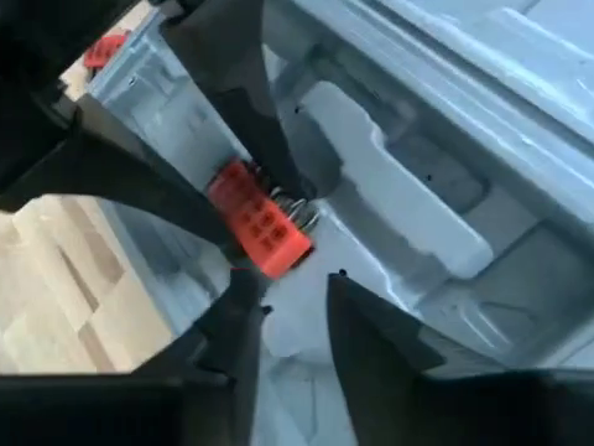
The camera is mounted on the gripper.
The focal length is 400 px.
sensor-to-surface at column 385, row 200 distance: 0.139 meters
viewer distance to the surface at column 353, row 211: 0.144 meters
distance from the surface at column 353, row 211 to the surface at column 485, row 310: 0.051 meters
camera-to-surface at column 551, row 61 distance: 0.133 meters
the surface at column 245, row 397–the surface at column 551, row 61 distance: 0.135 meters
nearer the camera, the surface at column 245, row 397 or the surface at column 485, row 310: the surface at column 245, row 397
the surface at column 420, row 214 camera distance: 0.133 meters
